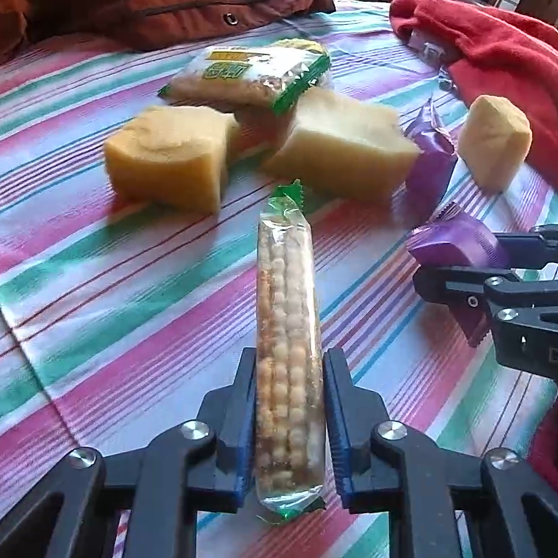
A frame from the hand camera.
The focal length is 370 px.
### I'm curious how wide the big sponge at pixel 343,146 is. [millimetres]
72 mm

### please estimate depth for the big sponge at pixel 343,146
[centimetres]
18.9 cm

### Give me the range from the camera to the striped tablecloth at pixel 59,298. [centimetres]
13.8 cm

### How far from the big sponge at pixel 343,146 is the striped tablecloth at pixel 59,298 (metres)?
0.157 m

